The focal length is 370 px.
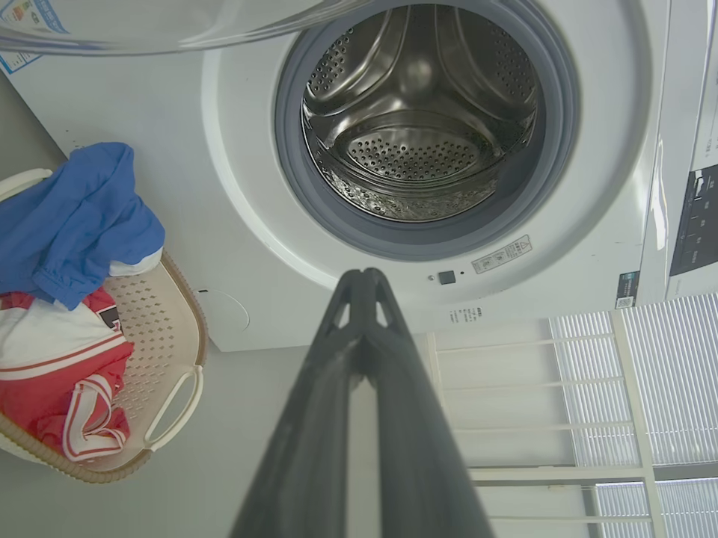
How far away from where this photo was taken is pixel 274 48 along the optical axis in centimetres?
39.4

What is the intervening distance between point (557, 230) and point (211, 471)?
741mm

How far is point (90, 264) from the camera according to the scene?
1.366ft

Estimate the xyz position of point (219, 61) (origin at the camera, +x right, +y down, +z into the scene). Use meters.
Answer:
(-0.158, -0.235, 0.406)

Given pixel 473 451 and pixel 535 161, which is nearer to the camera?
pixel 535 161

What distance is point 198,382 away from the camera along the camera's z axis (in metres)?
0.490

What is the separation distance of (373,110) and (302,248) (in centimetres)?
41.8

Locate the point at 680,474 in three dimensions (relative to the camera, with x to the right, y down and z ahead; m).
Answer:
(1.276, 0.821, 1.386)

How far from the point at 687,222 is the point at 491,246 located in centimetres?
24.0

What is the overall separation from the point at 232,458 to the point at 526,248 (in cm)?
70.4

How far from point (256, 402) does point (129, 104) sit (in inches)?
26.71

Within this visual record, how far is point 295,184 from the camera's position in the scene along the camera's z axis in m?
0.493

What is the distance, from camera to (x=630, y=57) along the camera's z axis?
13.56 inches

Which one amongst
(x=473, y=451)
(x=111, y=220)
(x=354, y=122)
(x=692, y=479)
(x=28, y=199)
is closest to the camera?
(x=28, y=199)

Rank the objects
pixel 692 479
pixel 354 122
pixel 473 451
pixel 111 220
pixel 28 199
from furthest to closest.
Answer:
pixel 473 451
pixel 692 479
pixel 354 122
pixel 111 220
pixel 28 199

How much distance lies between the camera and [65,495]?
468 mm

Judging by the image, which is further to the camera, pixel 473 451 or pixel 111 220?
pixel 473 451

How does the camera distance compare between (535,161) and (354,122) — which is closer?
(535,161)

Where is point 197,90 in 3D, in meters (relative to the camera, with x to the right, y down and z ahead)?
(-0.186, -0.205, 0.415)

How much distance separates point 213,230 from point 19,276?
0.225 meters

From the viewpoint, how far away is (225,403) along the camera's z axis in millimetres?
778

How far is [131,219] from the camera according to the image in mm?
430

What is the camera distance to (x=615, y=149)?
1.314 ft
